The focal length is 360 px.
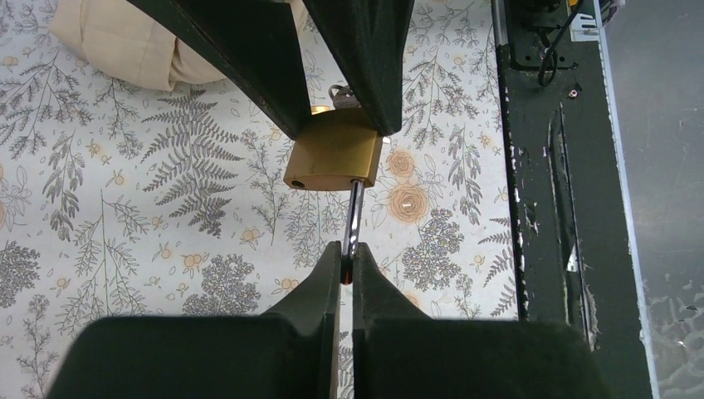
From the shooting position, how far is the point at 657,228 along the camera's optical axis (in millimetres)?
380

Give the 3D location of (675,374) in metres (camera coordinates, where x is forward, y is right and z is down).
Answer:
(0.355, 0.322, 0.171)

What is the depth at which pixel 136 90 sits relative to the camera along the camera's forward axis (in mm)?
368

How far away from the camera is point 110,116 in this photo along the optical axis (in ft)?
1.186

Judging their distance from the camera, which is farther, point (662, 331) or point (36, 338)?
point (662, 331)

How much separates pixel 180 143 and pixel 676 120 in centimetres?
54.7

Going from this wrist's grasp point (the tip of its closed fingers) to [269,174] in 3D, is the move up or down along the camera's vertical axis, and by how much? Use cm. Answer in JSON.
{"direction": "up", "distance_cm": 4.8}

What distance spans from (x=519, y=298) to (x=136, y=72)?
43.9 centimetres

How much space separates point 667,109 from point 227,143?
1.622 ft

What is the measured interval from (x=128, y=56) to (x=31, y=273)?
0.732 feet

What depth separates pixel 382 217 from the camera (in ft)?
1.195

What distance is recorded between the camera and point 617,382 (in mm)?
349

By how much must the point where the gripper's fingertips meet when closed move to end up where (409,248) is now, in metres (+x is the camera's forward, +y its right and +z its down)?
(0.211, 0.059, 0.026)

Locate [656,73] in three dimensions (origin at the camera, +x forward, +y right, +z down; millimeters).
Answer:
(412, 353, -151)

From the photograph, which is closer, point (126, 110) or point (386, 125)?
point (386, 125)

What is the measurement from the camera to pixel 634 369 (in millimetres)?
352

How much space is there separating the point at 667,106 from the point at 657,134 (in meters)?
0.038

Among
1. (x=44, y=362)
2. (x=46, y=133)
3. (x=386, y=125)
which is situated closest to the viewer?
(x=386, y=125)

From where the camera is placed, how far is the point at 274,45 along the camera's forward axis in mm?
125

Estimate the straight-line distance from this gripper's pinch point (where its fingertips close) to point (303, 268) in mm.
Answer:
211

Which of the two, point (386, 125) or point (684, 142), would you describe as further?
point (684, 142)

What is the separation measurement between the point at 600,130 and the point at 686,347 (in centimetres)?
23.8

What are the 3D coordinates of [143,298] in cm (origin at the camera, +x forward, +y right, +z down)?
(33.5, -19.9, 9.0)

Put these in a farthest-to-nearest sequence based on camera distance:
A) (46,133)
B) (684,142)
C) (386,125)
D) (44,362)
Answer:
1. (684,142)
2. (46,133)
3. (44,362)
4. (386,125)

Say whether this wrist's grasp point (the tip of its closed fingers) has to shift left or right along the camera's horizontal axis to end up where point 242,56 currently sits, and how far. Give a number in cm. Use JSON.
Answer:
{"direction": "left", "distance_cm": 3.4}

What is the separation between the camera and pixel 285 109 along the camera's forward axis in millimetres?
133

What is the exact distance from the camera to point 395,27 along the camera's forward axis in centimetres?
11.5
